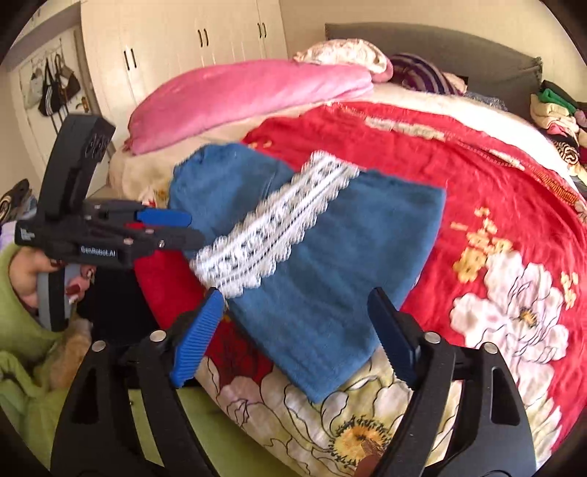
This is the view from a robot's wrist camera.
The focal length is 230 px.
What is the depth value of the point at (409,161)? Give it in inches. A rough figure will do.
It's about 12 inches away.
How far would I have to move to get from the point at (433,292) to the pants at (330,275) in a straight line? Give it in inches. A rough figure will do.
About 4 inches, straight-line.
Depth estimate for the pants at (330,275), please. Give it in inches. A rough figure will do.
That's 7 inches.
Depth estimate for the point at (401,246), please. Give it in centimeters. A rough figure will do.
18 centimeters or so.
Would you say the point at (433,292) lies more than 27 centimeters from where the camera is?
Nope.
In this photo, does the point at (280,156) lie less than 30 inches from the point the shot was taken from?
Yep.
